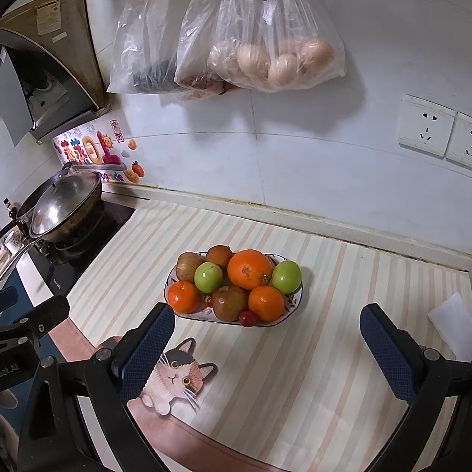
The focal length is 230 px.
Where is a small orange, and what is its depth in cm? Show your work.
Position in the image: (267, 302)
Edges: (252, 290), (281, 315)
Apparent span = sqrt((281 - 252)**2 + (315 - 290)**2) = 38 px
Real span ~ 6.3 cm
Depth = focal length * real span / apparent span = 230 * 6.3 / 38 = 38.1 cm
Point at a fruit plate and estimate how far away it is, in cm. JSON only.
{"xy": [204, 313], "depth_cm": 41.7}
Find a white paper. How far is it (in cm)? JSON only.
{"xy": [454, 310], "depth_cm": 34.2}
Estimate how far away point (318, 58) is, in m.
0.22
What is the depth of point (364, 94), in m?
0.28
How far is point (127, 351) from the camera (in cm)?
7.1
